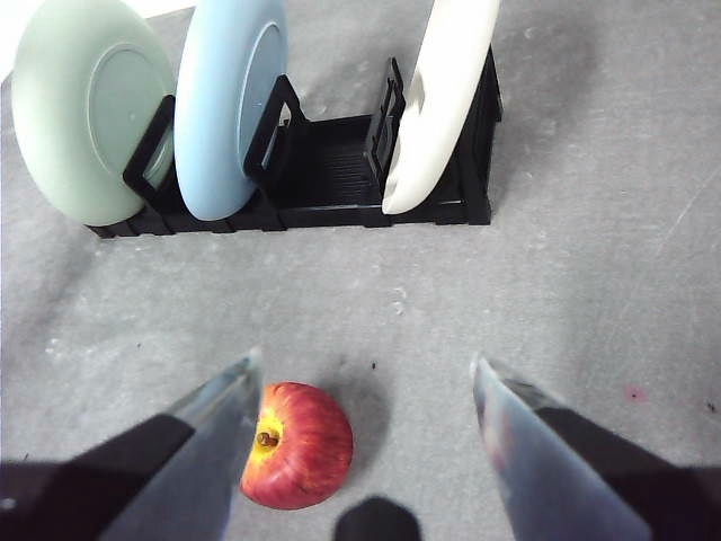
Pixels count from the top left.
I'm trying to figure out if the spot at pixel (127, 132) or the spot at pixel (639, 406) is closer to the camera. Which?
The spot at pixel (639, 406)
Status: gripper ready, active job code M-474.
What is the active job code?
The active job code is M-474.
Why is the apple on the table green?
The apple isn't green; it is red with a yellow patch around the stem.
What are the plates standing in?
a black rack
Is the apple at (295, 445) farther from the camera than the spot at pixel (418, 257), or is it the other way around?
The spot at pixel (418, 257)
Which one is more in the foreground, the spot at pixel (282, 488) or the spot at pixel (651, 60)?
The spot at pixel (282, 488)
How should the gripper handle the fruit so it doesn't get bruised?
grip it gently around its sides
